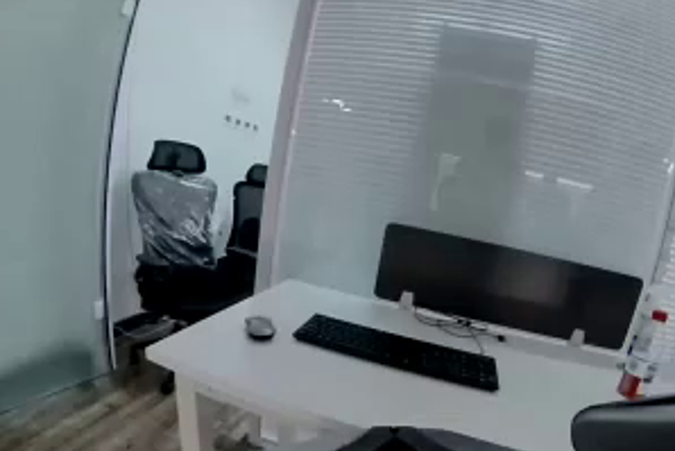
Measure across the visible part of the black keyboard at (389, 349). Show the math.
True span ≈ 44.0 cm
Endpoints: (299, 327), (496, 376)
Apparent span = √((496 − 299)² + (376 − 327)²) = 203 px
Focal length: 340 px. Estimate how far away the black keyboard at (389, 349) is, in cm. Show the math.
Distance from the camera = focal length × true span / apparent span = 340 × 44.0 / 203 = 73.7 cm
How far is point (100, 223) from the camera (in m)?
1.29
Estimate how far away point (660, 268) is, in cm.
90.0
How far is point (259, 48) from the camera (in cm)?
241.9
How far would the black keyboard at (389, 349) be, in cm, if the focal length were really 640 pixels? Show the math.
Distance from the camera = focal length × true span / apparent span = 640 × 44.0 / 203 = 138.7 cm
